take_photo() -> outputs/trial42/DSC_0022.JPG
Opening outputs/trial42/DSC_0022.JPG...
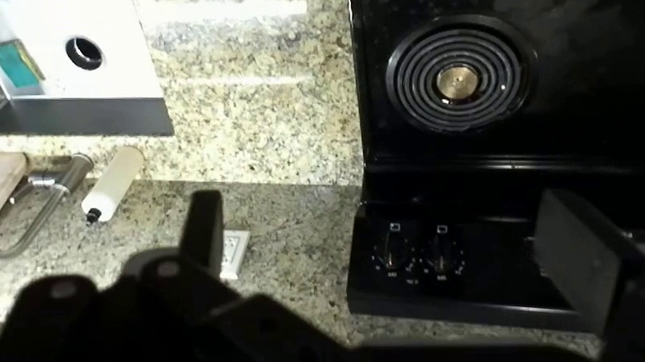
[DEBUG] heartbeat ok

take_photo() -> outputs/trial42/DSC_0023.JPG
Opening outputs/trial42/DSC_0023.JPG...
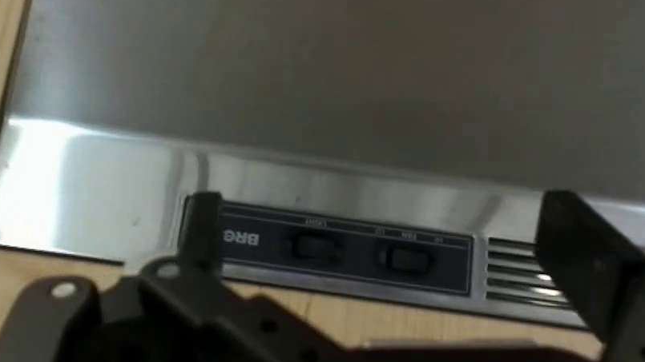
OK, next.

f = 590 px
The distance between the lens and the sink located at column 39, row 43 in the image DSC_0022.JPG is 123.7 centimeters.
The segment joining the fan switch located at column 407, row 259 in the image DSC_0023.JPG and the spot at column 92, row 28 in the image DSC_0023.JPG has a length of 18.0 centimeters.
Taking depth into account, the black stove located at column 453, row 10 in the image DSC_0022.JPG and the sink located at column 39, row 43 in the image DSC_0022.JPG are 88.9 centimeters apart.
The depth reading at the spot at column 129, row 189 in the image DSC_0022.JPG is 137.2 centimeters.
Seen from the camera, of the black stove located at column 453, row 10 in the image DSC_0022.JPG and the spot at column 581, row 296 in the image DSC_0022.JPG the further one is the black stove located at column 453, row 10 in the image DSC_0022.JPG.
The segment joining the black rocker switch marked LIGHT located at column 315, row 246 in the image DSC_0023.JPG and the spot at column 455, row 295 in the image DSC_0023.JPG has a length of 7.1 centimeters.
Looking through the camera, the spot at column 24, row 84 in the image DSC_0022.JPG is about 132.5 centimeters away.
